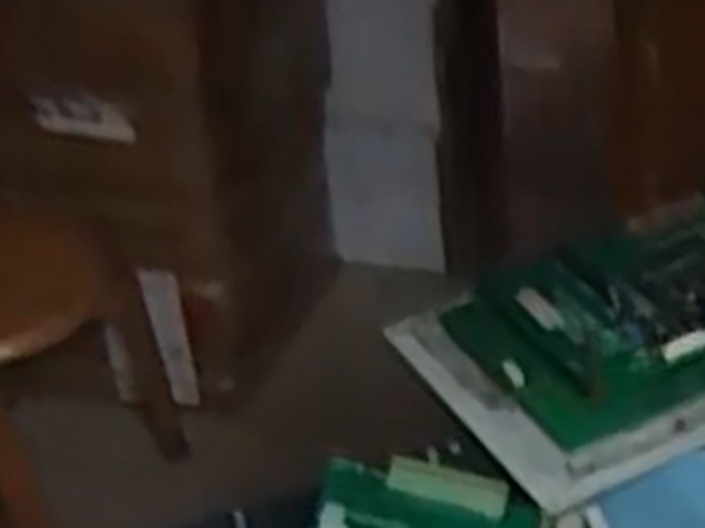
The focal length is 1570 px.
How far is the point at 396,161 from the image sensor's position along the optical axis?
77.01 inches

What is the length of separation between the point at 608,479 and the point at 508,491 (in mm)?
68

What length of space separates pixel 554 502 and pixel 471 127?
108.8 centimetres

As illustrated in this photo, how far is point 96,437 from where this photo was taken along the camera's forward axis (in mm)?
1813

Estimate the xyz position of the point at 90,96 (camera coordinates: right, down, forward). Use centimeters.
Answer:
(-25.0, -16.3, 160.4)

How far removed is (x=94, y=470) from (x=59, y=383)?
0.106 metres

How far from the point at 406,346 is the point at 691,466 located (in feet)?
0.682

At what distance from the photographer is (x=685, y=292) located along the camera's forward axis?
2.934 feet

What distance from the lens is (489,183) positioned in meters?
1.887

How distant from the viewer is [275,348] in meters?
1.767

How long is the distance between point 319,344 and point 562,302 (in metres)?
0.832

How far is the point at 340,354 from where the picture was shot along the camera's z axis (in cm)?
172.0

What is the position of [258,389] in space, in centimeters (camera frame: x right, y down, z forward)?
(-9.9, 13.9, 176.9)

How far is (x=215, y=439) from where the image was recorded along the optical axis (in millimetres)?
1781

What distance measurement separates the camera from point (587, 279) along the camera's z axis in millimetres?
926

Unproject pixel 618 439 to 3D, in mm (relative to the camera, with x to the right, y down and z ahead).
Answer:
(142, 94, 830)

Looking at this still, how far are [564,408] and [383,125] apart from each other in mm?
1121

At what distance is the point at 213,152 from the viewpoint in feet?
5.291
